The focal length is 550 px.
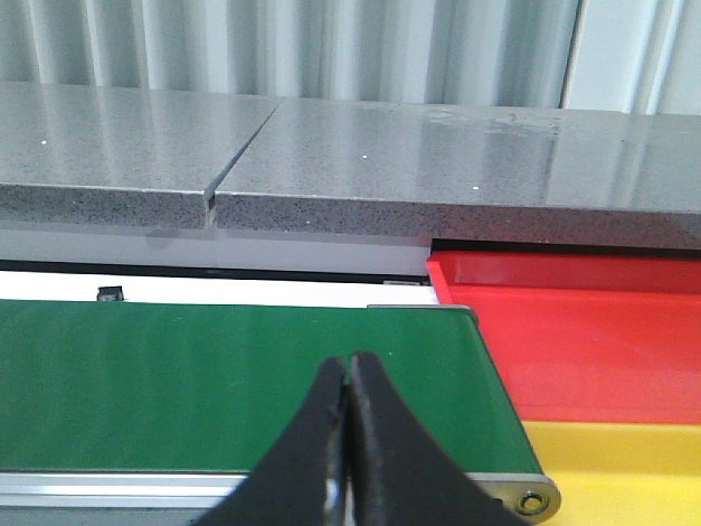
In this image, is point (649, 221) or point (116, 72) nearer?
point (649, 221)

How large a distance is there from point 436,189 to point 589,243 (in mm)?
158

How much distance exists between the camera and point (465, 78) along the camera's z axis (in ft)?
3.576

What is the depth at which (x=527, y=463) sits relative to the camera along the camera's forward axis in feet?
0.871

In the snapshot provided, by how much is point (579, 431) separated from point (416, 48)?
2.858ft

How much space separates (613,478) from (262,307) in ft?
0.813

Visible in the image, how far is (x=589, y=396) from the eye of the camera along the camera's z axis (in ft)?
1.371

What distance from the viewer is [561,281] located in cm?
56.9

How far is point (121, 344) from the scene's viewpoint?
1.109 feet

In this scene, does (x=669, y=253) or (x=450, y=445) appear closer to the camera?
(x=450, y=445)

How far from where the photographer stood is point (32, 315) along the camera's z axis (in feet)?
1.191

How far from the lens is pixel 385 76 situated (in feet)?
3.562

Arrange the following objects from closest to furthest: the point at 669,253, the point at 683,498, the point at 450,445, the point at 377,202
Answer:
the point at 450,445, the point at 683,498, the point at 377,202, the point at 669,253

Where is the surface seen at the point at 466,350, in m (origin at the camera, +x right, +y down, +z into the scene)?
(0.073, 0.055, 0.347)

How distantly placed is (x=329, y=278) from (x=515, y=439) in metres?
0.328

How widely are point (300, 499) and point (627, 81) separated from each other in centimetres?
120.1

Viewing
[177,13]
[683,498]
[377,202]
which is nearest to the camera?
[683,498]

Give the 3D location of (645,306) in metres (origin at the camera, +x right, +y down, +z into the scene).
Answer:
(0.289, 0.042, 0.549)

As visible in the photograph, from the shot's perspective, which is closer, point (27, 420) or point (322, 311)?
point (27, 420)

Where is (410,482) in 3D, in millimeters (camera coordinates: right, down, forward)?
(8, 28, 70)

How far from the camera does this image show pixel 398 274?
1.920 ft

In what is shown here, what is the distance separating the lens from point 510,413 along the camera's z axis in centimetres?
29.7

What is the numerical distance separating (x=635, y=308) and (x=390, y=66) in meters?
0.713
